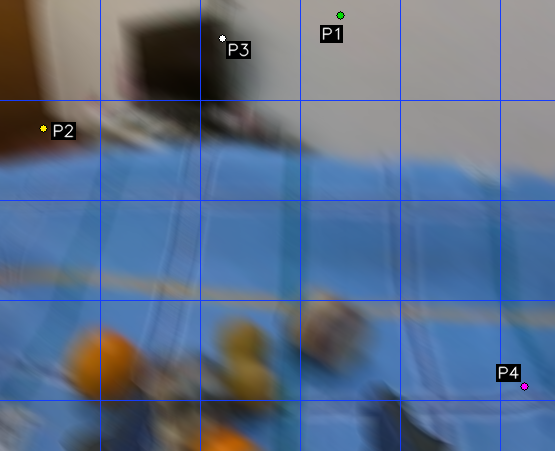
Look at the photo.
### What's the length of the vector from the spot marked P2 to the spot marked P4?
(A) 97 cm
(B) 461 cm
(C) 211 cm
B

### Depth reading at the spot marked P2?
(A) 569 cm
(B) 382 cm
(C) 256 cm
B

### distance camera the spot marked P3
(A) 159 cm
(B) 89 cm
A

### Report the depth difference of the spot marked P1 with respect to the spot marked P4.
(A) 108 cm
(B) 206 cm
A

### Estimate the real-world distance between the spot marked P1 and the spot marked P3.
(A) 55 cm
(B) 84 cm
A

